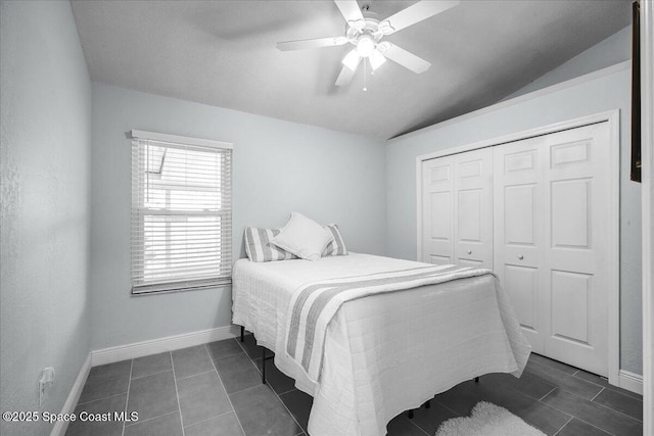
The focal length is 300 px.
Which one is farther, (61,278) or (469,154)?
(469,154)

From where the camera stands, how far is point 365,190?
13.4 feet

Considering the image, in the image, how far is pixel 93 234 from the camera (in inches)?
97.0

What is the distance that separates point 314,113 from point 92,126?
2055 mm

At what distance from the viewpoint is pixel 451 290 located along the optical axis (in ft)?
5.96

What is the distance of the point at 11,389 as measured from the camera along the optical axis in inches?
40.3

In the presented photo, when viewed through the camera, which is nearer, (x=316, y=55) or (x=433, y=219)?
(x=316, y=55)

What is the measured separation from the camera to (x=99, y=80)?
97.0 inches

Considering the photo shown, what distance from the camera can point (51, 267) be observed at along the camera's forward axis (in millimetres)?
1459

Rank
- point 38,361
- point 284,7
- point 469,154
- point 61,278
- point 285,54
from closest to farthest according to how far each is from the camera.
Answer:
point 38,361, point 61,278, point 284,7, point 285,54, point 469,154

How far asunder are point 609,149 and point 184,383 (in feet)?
11.9

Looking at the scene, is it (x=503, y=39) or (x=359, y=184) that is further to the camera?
(x=359, y=184)

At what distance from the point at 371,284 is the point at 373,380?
504mm

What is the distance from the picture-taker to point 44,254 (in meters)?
1.36

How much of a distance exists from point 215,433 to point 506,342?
1.90 m

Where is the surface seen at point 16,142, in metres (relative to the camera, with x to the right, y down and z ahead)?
(-1.11, -0.27, 1.07)

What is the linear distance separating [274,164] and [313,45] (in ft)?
5.23

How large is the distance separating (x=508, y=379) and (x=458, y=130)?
2440 mm

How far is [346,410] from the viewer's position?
131cm

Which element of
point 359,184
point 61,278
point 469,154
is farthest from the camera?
point 359,184

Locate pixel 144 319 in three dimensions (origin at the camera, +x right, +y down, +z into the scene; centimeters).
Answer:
(-162, 90, 266)

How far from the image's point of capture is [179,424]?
1748 mm

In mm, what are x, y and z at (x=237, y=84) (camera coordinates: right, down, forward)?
(-823, -1232, 2760)
